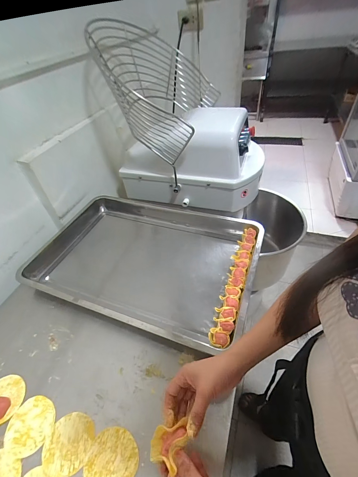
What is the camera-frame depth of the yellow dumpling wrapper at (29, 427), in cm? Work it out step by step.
Edge pixels: (49, 399), (12, 453)
True span across the view ~ 11.8 cm
Span in the image = sqrt((49 - 12)**2 + (453 - 399)**2) = 65 px
Focal length ~ 230 px
Distance from the camera = focal length * true span / span in the image = 230 * 11.8 / 65 = 41.8 cm
